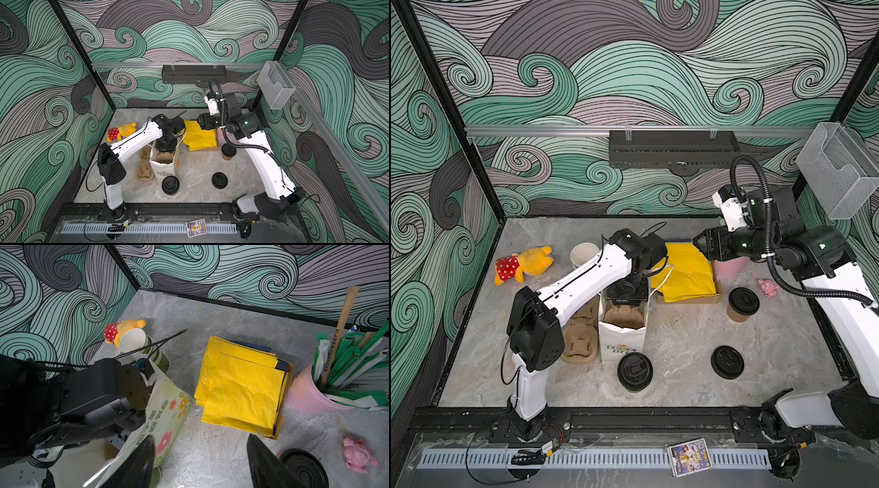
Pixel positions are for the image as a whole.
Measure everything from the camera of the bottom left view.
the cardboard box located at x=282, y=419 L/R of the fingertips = right
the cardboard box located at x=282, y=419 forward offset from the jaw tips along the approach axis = 19.5 cm
